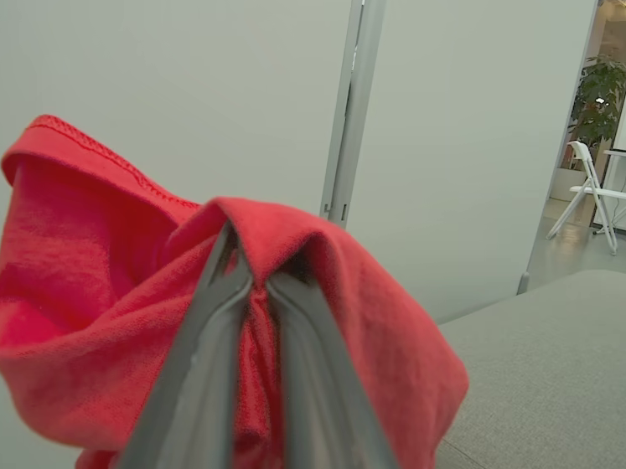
depth offset point (602, 154) relative to point (99, 18) ... 3673 millimeters
depth offset point (497, 79) relative to point (85, 285) ... 946 millimeters
depth offset point (449, 193) relative to point (422, 36) ... 239 millimeters
depth of point (164, 219) ... 117 millimeters
point (602, 154) → point (164, 219) length ... 4882 millimeters
